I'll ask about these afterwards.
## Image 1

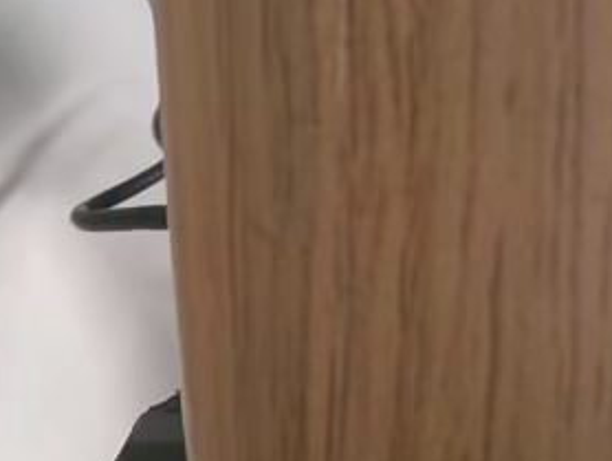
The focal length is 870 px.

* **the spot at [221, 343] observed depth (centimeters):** 6
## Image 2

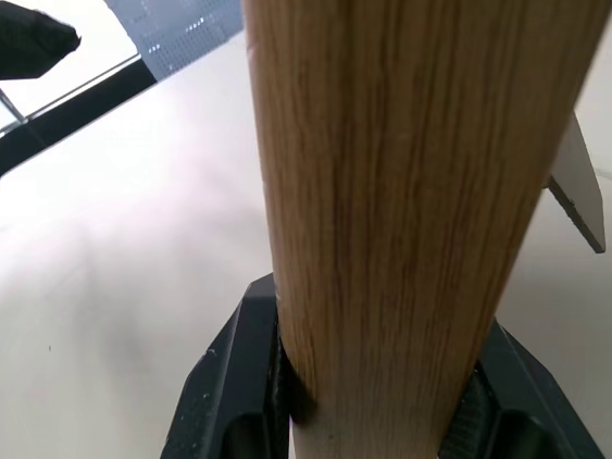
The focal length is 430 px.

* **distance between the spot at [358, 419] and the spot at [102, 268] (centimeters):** 32
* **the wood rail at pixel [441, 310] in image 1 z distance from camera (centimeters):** 6
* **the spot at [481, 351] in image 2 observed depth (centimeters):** 6
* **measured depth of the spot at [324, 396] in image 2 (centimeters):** 6
